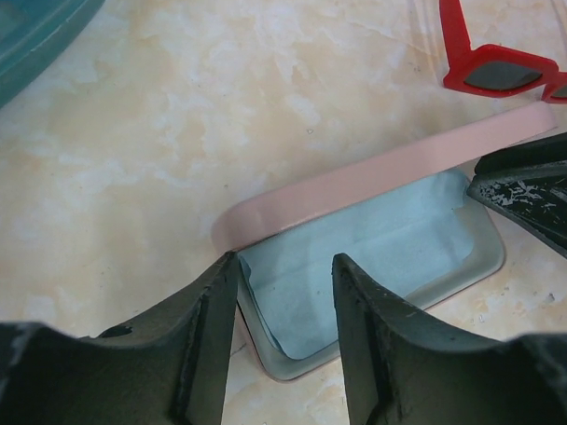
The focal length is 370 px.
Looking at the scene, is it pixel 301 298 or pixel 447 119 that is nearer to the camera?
pixel 301 298

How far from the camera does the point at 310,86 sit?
0.23 meters

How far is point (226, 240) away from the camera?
128 mm

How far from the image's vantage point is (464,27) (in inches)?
9.26

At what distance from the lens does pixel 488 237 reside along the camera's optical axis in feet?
0.73

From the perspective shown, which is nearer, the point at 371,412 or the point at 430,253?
the point at 371,412

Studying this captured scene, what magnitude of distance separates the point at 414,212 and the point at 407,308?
13.7 centimetres

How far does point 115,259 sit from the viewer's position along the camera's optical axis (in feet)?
0.59

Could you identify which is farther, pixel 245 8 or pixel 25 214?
pixel 245 8

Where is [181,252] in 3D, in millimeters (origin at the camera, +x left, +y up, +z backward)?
(53, -21, -189)

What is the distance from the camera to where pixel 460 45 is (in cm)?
23.7

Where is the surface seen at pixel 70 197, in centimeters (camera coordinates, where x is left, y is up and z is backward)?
(10.8, 0.8, -18.3)

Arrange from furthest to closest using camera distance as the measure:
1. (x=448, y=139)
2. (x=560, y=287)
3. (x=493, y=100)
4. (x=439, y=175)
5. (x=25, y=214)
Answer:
(x=493, y=100), (x=560, y=287), (x=439, y=175), (x=25, y=214), (x=448, y=139)

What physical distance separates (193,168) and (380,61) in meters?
0.15

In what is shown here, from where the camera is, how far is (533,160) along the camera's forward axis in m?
0.19

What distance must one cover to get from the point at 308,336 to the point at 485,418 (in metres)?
0.16

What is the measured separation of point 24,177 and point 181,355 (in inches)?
6.34

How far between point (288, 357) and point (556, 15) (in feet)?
1.19

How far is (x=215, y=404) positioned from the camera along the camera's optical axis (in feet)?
0.34

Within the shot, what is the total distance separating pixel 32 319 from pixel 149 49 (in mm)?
158

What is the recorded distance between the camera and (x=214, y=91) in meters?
0.22

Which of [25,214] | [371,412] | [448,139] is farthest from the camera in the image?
[25,214]

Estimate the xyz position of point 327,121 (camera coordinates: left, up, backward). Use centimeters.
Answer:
(-2.8, 5.7, -23.1)
